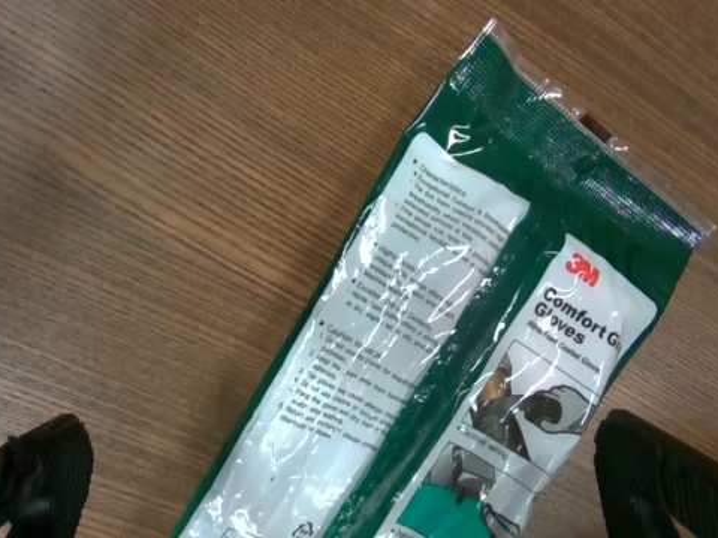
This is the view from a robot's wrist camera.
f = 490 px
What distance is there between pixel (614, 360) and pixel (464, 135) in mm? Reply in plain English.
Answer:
A straight line from pixel (614, 360) to pixel (464, 135) would be 115 mm long.
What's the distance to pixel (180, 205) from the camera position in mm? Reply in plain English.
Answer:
Pixel (180, 205) has a depth from the camera of 171 mm.
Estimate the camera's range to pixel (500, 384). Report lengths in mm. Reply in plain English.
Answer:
The z-distance from the camera to pixel (500, 384) is 193 mm.
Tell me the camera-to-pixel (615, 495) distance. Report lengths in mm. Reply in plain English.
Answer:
Looking through the camera, pixel (615, 495) is about 86 mm away.
